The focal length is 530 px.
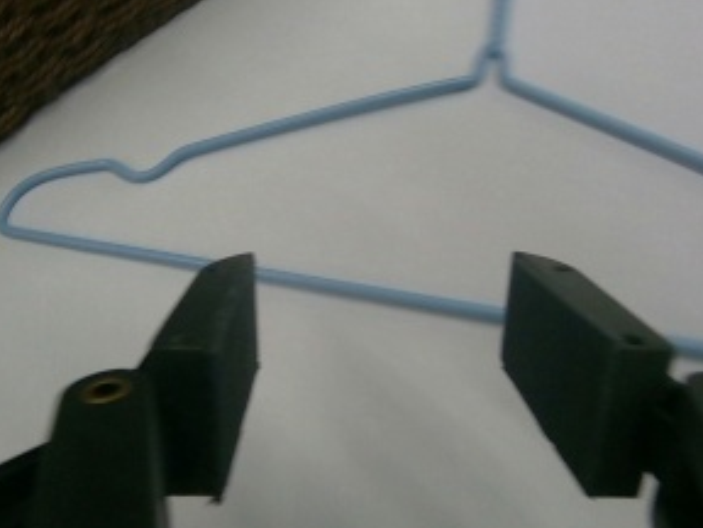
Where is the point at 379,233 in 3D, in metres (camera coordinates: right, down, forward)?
(0.010, -0.011, 0.199)

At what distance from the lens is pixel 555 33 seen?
226 mm

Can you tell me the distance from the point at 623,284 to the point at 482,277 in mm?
45

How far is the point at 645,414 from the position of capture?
7.4 centimetres

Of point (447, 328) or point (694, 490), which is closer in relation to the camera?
point (694, 490)

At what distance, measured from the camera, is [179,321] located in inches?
3.03

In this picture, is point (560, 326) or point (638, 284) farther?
point (638, 284)

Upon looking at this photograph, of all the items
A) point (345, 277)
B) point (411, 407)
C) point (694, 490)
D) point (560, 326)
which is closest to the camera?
point (694, 490)

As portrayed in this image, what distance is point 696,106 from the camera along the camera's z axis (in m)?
0.202

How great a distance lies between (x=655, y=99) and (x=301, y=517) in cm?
19.8

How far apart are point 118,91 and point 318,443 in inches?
7.51

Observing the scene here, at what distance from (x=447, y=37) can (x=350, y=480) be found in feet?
0.607

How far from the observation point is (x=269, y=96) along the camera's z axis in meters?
0.235

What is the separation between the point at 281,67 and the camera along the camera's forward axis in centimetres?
24.1

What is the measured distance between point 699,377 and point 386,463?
110 mm

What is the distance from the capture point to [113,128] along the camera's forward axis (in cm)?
24.1

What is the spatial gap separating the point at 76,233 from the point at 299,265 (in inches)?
3.93

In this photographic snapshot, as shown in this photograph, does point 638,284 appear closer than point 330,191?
Yes

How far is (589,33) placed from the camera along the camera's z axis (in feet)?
0.734

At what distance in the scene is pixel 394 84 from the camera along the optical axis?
228 mm

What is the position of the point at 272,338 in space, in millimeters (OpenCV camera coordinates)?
(-28, 26, 188)

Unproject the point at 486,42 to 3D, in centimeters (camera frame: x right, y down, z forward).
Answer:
(5.8, -9.4, 22.9)

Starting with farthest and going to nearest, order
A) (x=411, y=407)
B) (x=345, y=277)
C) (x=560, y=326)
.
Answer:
1. (x=345, y=277)
2. (x=411, y=407)
3. (x=560, y=326)
